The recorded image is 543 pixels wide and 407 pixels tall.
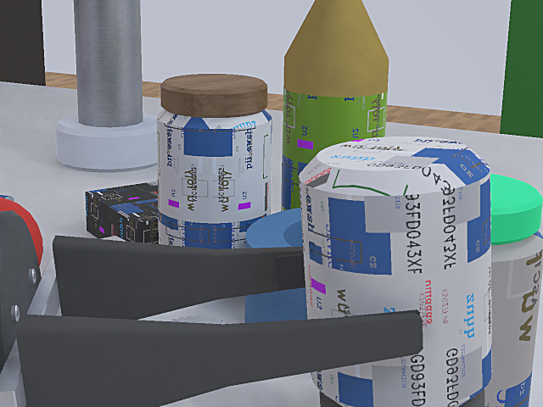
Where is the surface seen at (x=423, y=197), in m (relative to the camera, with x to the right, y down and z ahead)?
(0.044, -0.002, 0.278)

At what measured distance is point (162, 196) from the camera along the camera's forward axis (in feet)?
1.763

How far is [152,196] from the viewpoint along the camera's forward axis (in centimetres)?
63.6

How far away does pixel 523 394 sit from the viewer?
0.396 metres

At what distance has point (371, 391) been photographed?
296mm

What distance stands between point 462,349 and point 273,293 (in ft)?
0.604

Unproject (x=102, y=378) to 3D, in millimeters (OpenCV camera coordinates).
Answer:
(-47, 49, 270)

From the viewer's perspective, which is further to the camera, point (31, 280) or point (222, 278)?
point (222, 278)

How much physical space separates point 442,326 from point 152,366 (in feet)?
0.286

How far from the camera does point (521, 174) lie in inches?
32.36

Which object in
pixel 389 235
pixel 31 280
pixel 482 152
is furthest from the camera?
pixel 482 152

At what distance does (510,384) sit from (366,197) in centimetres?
14.8

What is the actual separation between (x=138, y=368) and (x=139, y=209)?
341 millimetres

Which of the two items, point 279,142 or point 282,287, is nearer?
point 282,287

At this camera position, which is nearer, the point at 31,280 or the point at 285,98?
the point at 31,280

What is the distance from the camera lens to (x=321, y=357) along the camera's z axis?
0.918ft

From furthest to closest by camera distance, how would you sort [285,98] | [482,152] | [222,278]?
1. [482,152]
2. [285,98]
3. [222,278]

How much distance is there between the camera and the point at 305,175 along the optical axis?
0.990ft

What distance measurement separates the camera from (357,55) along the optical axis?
0.554 metres

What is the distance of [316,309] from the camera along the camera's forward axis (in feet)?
1.000

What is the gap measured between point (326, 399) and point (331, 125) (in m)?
0.266

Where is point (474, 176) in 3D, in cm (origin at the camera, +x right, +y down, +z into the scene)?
(6.1, -0.8, 28.7)

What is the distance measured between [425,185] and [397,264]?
0.025 meters
